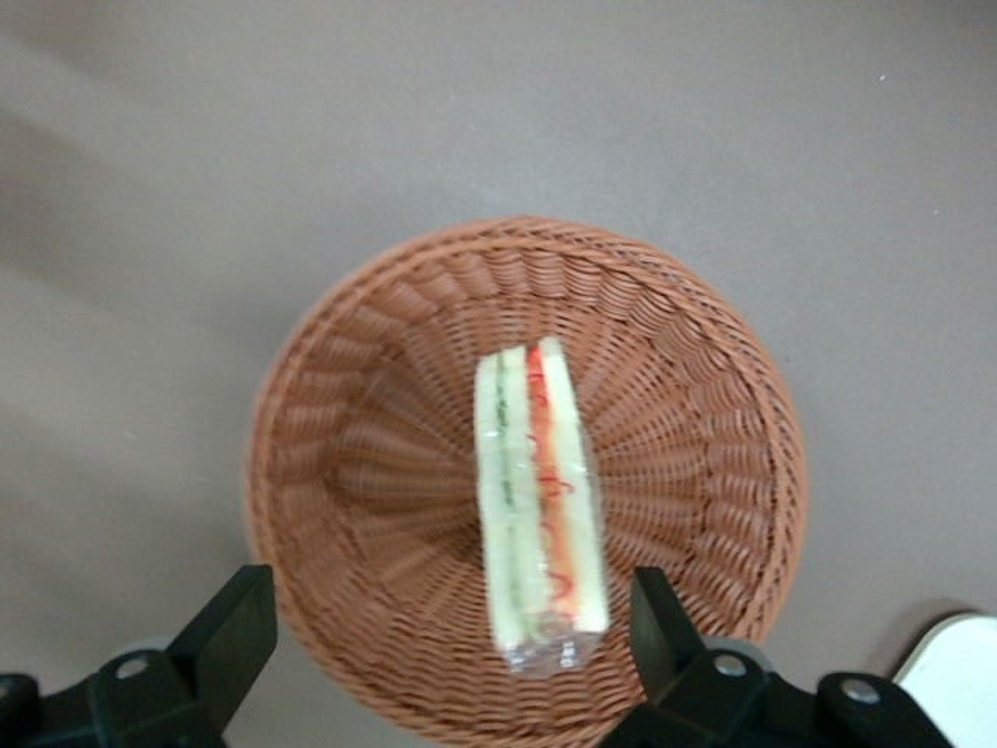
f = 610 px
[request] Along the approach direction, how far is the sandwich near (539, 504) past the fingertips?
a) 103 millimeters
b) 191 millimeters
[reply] a
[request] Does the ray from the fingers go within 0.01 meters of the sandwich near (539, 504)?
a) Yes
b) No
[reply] b
